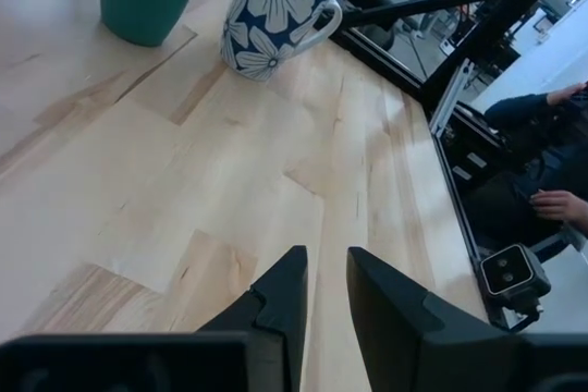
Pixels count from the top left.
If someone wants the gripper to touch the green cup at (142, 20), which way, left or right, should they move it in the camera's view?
left
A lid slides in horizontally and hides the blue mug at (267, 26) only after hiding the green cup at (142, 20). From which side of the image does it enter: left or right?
left
